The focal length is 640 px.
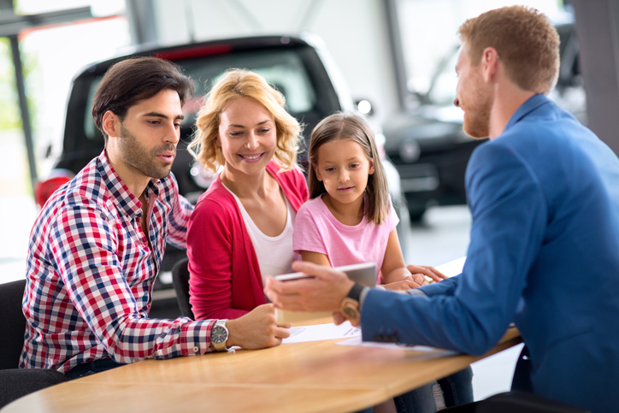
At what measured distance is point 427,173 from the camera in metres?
6.95

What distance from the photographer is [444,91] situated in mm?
8250

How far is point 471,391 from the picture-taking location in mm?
2232

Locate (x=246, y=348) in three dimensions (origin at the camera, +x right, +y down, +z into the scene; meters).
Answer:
(-0.17, 0.38, 1.71)

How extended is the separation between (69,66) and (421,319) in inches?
386

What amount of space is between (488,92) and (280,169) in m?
1.12

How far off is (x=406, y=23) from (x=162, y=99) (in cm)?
1003

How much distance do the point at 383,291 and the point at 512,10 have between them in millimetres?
746

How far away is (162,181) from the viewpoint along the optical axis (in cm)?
235

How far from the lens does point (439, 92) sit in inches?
324

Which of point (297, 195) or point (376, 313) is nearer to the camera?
point (376, 313)

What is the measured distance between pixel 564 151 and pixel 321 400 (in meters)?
0.75

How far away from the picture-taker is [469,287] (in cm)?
135

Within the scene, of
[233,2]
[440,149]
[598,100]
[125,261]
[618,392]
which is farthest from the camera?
[233,2]

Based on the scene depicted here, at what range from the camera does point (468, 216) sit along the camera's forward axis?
8.73 m

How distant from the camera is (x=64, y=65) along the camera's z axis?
997 cm

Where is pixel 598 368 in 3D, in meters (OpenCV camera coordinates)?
(0.60, 0.34, 1.33)

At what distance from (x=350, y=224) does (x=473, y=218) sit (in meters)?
0.91

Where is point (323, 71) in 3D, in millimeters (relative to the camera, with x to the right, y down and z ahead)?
(78, -745, 3549)

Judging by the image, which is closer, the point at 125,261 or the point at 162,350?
the point at 162,350

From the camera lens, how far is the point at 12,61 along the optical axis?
30.6 feet

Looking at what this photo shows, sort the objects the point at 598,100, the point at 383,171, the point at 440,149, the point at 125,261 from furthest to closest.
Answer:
the point at 440,149
the point at 598,100
the point at 383,171
the point at 125,261

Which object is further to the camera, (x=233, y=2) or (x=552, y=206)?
(x=233, y=2)
